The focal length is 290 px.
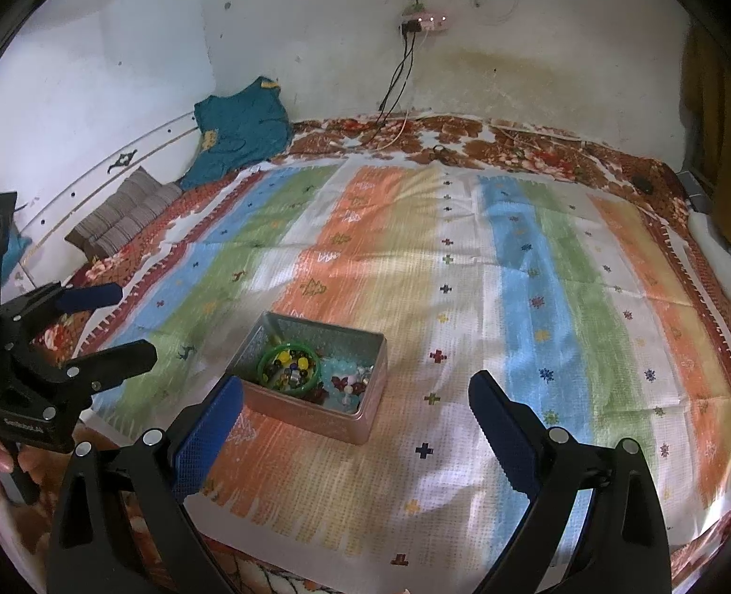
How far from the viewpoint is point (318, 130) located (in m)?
0.97

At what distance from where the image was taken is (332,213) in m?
0.58

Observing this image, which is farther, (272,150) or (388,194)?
(272,150)

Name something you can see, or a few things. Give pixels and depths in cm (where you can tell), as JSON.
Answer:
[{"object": "striped cushion", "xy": [121, 221], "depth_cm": 62.0}, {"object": "striped cloth", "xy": [527, 273], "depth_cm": 40.7}, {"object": "teal shirt", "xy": [239, 127], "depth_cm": 91.2}, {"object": "green bangle", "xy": [267, 356]}, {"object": "open metal tin", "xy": [343, 339], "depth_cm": 30.2}]

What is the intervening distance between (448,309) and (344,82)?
1.04 m

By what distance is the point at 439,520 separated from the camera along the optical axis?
0.629 ft

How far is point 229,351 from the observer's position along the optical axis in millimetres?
345

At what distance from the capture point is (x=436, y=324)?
1.183ft

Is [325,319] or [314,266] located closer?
[325,319]

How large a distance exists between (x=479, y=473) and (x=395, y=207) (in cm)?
49.5

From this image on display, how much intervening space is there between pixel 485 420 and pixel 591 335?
1.154 feet

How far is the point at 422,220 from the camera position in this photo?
530mm

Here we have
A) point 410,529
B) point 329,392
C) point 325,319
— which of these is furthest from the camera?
point 325,319

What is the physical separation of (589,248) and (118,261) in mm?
1100

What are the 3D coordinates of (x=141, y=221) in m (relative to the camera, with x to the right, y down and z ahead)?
(-0.671, -0.229, 0.661)

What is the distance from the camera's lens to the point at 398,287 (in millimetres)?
414

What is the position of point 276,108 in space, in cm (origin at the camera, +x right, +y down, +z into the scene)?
(-37.2, -80.3, 100.3)

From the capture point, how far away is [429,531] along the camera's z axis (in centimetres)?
18.4
